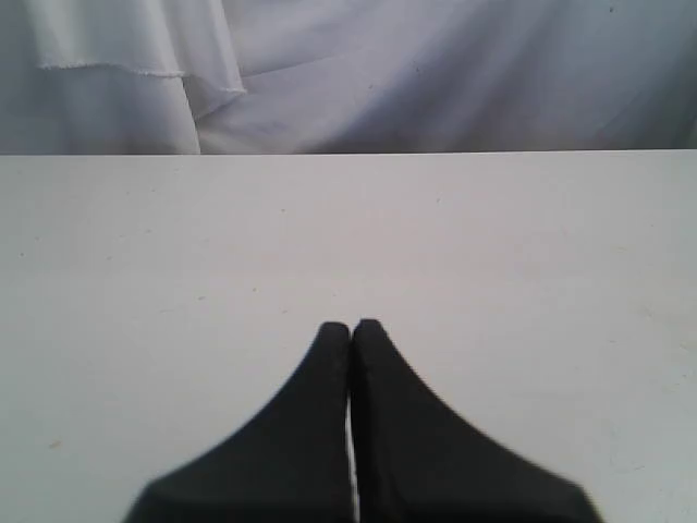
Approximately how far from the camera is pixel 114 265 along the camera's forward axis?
0.48 meters

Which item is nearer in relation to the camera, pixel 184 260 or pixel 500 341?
pixel 500 341

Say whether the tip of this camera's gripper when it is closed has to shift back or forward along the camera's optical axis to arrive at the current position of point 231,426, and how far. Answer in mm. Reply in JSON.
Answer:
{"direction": "forward", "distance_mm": 206}

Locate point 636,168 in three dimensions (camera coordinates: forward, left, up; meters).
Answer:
(0.620, -0.332, 0.079)

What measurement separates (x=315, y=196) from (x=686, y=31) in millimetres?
616

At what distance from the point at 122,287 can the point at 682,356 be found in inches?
16.72

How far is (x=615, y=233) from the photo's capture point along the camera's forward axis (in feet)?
1.64

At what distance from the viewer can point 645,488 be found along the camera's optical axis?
0.937ft

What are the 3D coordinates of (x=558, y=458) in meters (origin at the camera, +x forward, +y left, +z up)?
(0.303, -0.118, -0.123)

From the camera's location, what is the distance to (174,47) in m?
0.81

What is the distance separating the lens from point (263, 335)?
395mm

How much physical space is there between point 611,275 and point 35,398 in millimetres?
436

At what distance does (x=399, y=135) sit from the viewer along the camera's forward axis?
894 mm

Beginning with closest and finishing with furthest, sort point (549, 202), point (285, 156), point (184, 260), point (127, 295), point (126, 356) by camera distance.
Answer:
point (126, 356) → point (127, 295) → point (184, 260) → point (549, 202) → point (285, 156)

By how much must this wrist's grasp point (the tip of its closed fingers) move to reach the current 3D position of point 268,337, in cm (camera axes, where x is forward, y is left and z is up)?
(27.3, 5.9, -4.1)

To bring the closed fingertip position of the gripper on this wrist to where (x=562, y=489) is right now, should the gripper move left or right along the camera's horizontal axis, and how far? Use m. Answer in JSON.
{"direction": "right", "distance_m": 0.021}

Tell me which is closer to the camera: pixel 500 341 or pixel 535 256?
pixel 500 341

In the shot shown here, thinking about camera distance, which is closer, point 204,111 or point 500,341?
point 500,341

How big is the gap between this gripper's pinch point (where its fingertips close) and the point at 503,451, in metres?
0.06

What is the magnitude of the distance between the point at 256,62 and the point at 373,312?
0.57 metres

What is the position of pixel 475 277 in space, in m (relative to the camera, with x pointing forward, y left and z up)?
(0.447, -0.107, -0.033)

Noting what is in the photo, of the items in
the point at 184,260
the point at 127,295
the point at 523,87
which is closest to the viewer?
the point at 127,295

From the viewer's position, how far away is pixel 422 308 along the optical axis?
1.361 feet

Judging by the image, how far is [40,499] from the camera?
29.0 centimetres

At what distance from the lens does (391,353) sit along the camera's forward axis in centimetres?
9.8

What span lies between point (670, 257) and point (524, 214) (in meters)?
0.13
